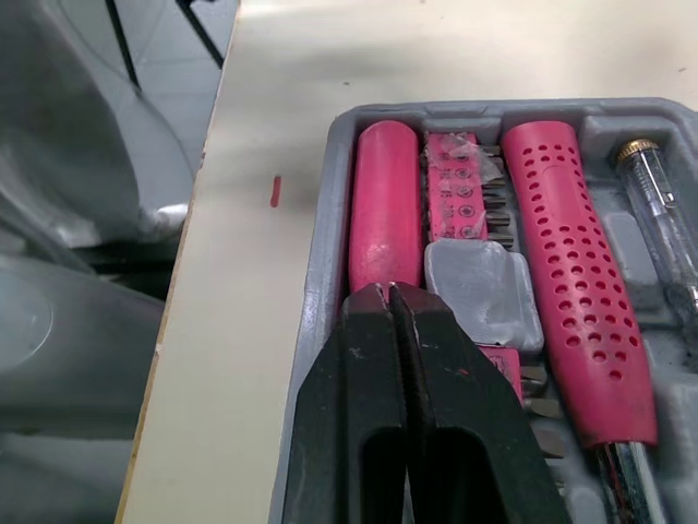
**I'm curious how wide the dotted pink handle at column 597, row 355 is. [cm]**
2.1 centimetres

